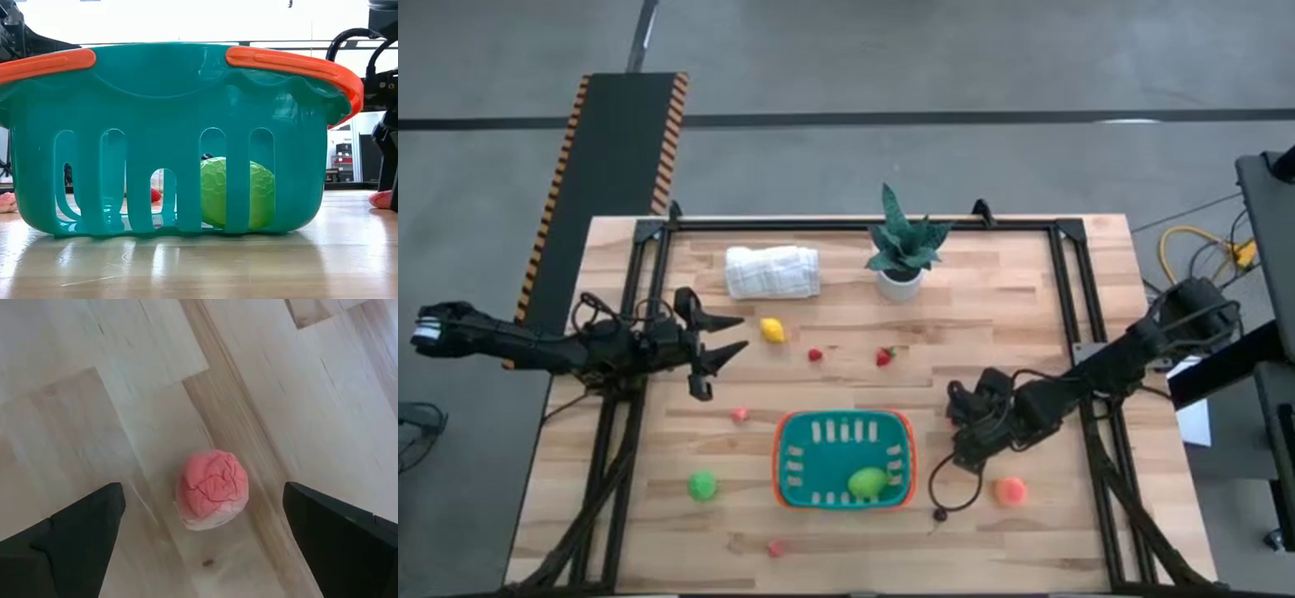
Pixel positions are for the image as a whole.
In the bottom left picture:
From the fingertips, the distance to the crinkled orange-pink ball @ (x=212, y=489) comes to 1.4 cm.
